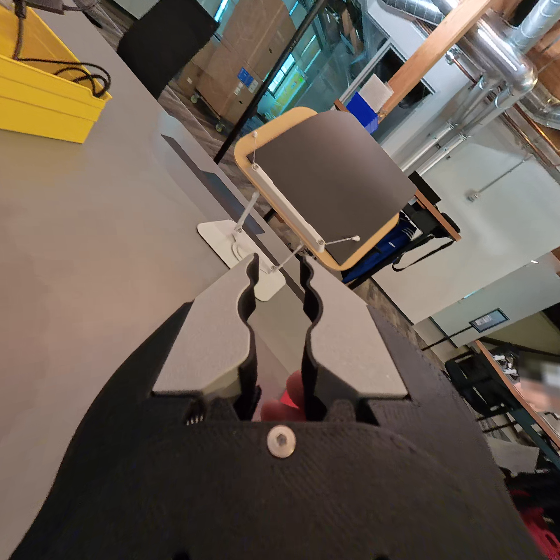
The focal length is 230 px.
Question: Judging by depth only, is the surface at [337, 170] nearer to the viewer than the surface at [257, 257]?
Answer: No

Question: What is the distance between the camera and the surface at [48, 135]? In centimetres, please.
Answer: 37.5 cm

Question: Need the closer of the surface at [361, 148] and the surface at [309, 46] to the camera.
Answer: The surface at [361, 148]

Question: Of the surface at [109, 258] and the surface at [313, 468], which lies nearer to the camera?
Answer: The surface at [313, 468]

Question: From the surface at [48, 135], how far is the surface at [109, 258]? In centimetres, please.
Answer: 24.6 cm

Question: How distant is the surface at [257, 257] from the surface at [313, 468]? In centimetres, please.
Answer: 11.1 cm

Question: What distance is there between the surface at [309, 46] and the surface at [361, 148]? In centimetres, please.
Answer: 564.5 cm

